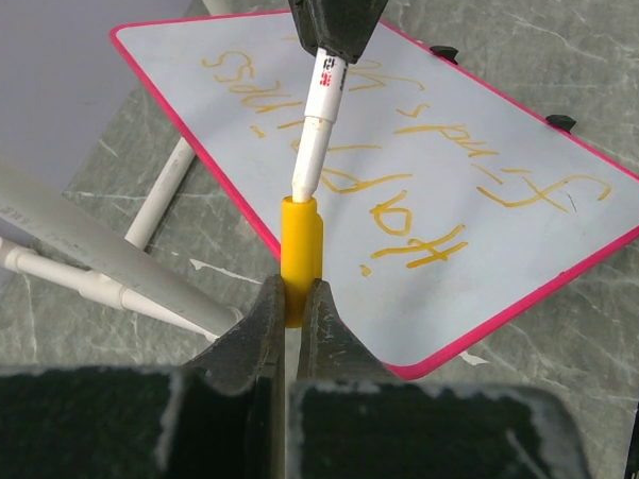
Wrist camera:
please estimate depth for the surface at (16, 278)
23.9 inches.

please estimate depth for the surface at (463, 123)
15.2 inches.

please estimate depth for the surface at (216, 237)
20.5 inches.

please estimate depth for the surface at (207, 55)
16.2 inches.

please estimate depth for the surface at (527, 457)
1.2 inches.

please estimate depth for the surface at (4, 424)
1.3 inches.

